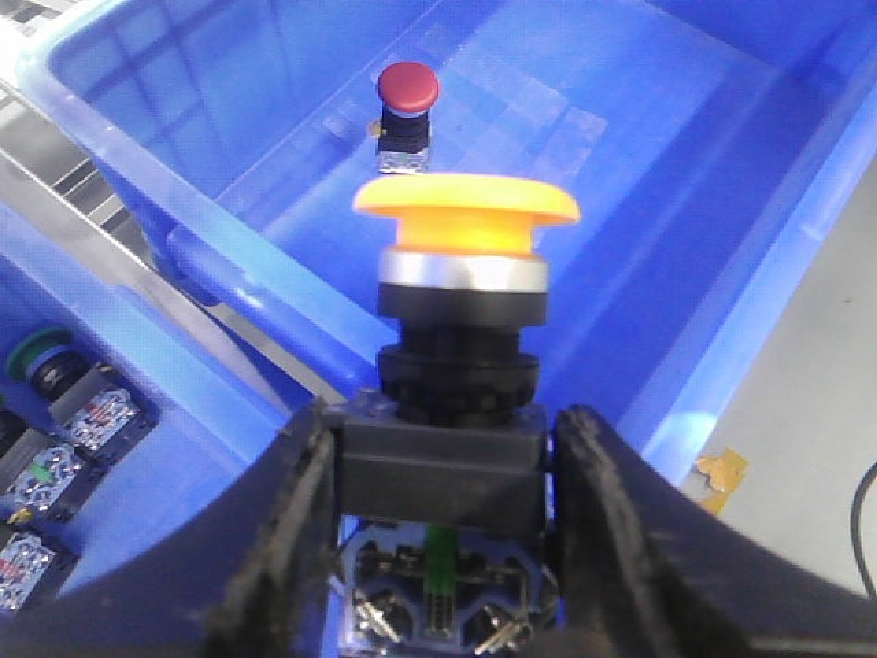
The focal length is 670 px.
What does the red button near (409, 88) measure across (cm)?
3.6
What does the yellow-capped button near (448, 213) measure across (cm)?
1.2
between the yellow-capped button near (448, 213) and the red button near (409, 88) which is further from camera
red button
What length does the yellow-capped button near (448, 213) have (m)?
0.036
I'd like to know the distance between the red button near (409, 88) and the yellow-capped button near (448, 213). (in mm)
325
